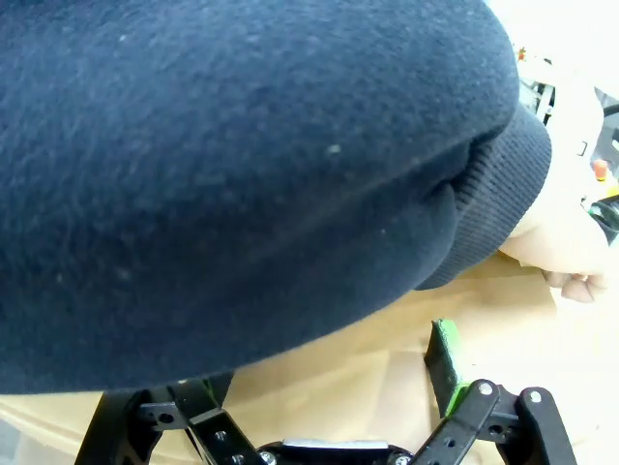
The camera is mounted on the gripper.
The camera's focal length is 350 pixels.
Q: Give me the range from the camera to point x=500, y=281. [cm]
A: 32.0 cm.
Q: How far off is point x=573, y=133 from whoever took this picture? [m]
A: 0.507 m.
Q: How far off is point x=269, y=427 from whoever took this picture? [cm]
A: 21.7 cm.
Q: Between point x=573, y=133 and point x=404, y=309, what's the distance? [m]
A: 0.531 m.
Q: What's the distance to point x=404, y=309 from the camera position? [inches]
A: 11.7 in.
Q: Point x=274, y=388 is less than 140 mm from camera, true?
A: No.
